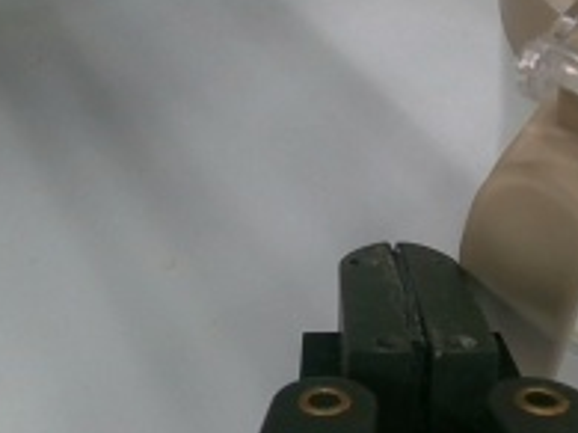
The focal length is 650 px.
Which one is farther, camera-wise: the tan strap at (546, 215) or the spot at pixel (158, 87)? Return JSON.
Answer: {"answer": "spot at pixel (158, 87)"}
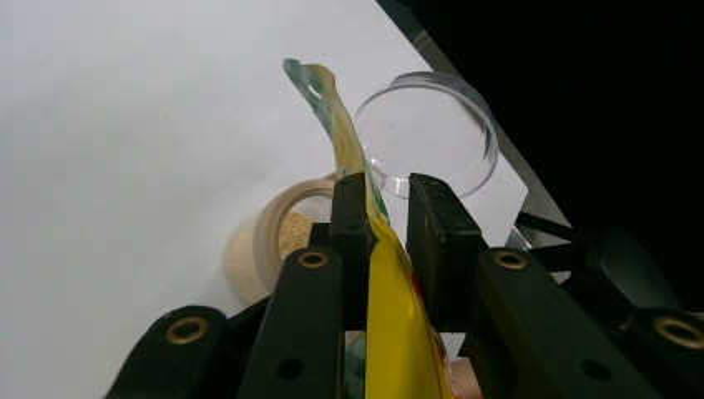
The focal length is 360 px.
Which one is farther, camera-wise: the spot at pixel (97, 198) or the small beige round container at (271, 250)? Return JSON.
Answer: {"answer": "spot at pixel (97, 198)"}
